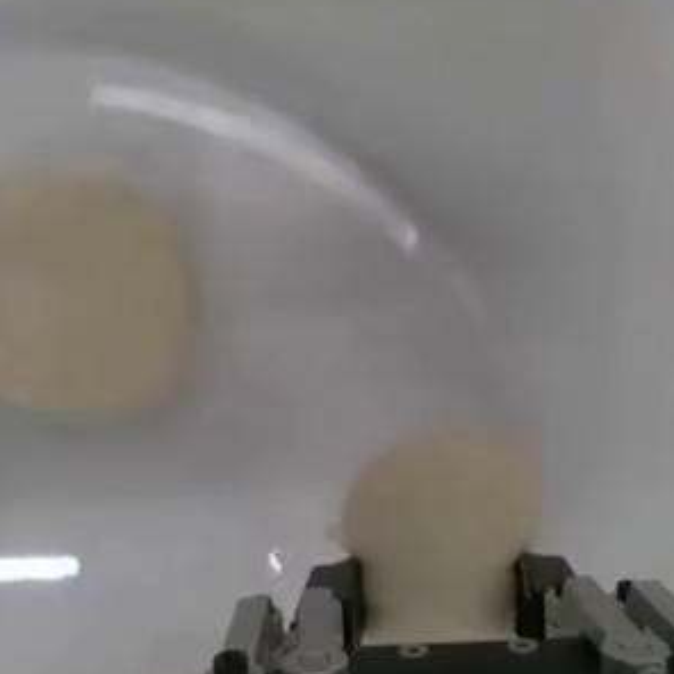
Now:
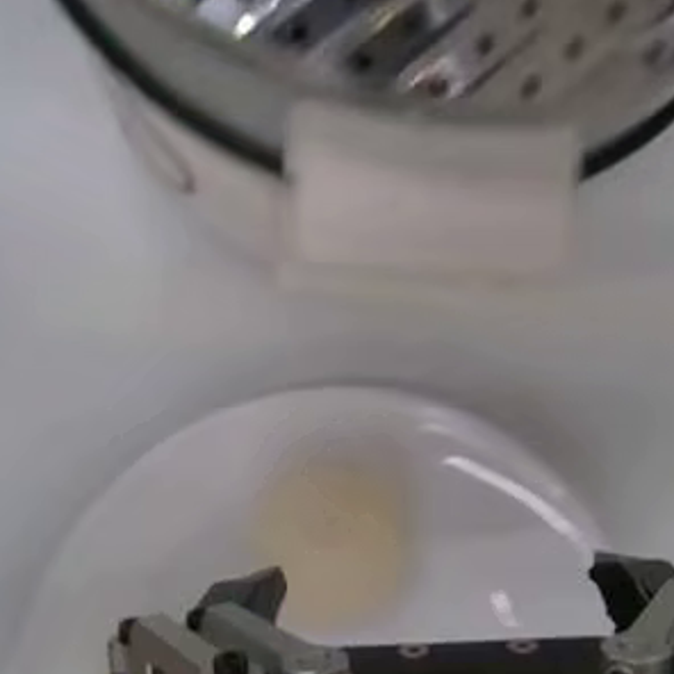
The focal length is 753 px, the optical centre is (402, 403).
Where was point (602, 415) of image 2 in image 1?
[492, 166]
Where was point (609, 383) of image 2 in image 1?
[503, 125]
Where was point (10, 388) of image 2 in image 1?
out of view
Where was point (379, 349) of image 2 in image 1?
[174, 34]
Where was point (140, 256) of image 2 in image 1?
out of view
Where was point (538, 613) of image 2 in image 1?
[395, 422]
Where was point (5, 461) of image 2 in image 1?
out of view
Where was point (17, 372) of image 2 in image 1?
out of view
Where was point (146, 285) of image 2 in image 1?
out of view
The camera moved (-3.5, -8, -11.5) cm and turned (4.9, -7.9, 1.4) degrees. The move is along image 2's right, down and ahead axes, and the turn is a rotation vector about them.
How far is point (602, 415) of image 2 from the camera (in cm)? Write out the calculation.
Match in image 1: (492, 166)
Lens distortion: small
Corrected for the turn = (492, 166) rotated by (-4.9, 7.9, -1.4) degrees = (591, 227)
Disparity in y = 227 − 415 = -188 px
Pixels from centre = 227 − 403 = -176 px
Depth = (focal length × move down − pixels from centre × move ahead) ÷ disparity = (753 × (-8) − (-176) × (-11.5)) ÷ (-188) = (-6024 − 2024) ÷ (-188) = -8048 ÷ (-188) = 42.8 cm
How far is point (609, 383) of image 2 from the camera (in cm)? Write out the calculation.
Match in image 1: (503, 125)
Lens distortion: small
Corrected for the turn = (503, 125) rotated by (-4.9, 7.9, -1.4) degrees = (601, 186)
Disparity in y = 186 − 383 = -197 px
Pixels from centre = 186 − 403 = -217 px
Depth = (focal length × move down − pixels from centre × move ahead) ÷ disparity = (753 × (-8) − (-217) × (-11.5)) ÷ (-197) = (-6024 − 2495.5) ÷ (-197) = -8519.5 ÷ (-197) = 43.2 cm
